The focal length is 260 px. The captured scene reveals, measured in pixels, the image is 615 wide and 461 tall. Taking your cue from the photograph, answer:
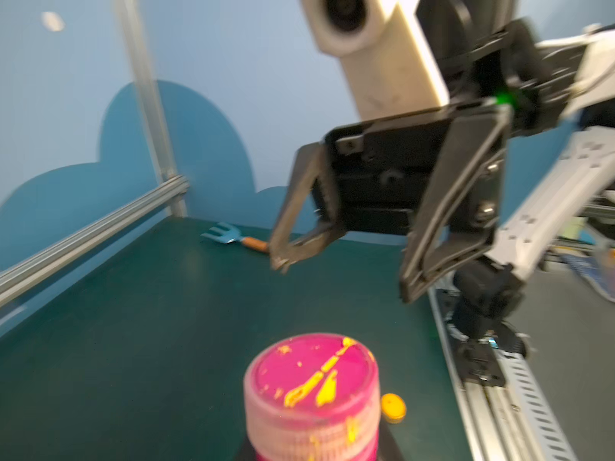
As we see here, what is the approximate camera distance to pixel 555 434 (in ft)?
1.041

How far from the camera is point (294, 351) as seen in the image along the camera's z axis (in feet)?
0.236

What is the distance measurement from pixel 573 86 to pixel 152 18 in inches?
28.08

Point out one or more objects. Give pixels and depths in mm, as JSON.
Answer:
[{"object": "paint jar", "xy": [310, 403], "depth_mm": 56}]

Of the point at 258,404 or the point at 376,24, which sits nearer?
the point at 258,404

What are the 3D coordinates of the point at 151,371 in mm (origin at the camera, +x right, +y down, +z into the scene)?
(-223, 190, 362)

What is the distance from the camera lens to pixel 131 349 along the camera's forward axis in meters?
0.389

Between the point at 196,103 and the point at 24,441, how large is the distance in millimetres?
617

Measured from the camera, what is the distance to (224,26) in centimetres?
56.2

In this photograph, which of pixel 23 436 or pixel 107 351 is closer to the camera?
pixel 23 436

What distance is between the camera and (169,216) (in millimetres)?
730

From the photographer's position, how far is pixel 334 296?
509 mm

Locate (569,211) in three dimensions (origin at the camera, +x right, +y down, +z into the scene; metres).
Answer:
(0.357, -0.024, 0.346)

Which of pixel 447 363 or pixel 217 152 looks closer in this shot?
pixel 447 363

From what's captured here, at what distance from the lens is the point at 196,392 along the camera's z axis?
13.41 inches

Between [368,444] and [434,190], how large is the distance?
0.098 m

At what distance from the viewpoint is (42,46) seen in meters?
0.447

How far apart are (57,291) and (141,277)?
0.132 metres
